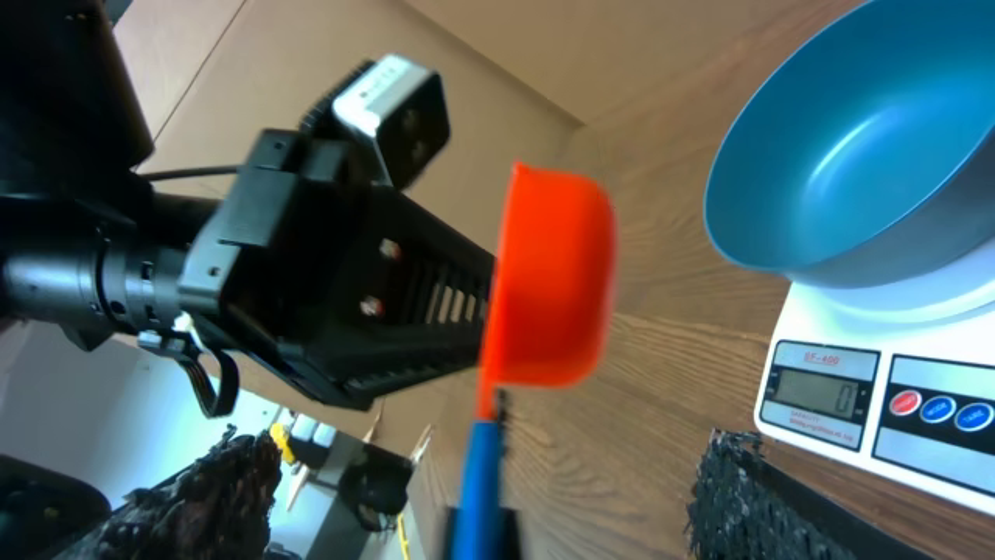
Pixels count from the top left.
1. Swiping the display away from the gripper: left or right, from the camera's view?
Right
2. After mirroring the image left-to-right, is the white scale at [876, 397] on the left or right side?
Left
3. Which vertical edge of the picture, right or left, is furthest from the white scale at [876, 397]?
Left
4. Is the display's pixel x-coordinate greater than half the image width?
Yes
